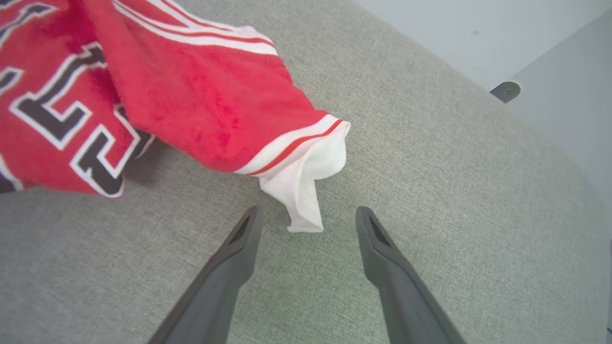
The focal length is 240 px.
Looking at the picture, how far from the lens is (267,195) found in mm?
155

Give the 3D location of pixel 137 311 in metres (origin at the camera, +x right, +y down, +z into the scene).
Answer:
(-0.091, 0.076, 0.126)

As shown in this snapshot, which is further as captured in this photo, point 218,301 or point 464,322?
point 464,322

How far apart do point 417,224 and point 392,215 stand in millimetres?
22

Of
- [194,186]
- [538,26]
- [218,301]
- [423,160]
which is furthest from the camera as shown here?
[538,26]

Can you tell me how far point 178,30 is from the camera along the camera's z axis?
13.6 cm

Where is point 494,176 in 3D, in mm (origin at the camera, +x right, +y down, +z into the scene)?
(177, 4, 218)

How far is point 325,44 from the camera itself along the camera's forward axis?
20.9cm

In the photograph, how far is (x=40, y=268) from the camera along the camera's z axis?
0.393 ft

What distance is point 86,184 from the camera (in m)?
0.099

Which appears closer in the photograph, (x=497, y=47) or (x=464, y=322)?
(x=464, y=322)

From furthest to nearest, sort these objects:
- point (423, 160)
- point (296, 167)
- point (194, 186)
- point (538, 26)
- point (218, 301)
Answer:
point (538, 26), point (423, 160), point (194, 186), point (296, 167), point (218, 301)

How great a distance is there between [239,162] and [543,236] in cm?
28.5

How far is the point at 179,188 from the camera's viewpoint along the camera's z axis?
0.144m

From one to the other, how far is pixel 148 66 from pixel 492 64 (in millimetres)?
492

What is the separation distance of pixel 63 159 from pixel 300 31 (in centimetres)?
18.9

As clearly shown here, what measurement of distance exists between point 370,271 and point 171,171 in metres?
0.126

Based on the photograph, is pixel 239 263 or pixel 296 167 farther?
pixel 296 167

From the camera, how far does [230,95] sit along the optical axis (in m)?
0.120

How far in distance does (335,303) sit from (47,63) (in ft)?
0.629

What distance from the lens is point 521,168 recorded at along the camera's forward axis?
235 millimetres

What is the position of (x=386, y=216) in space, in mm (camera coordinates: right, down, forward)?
(59, 33, 173)

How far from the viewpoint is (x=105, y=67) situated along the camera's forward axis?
0.366 ft
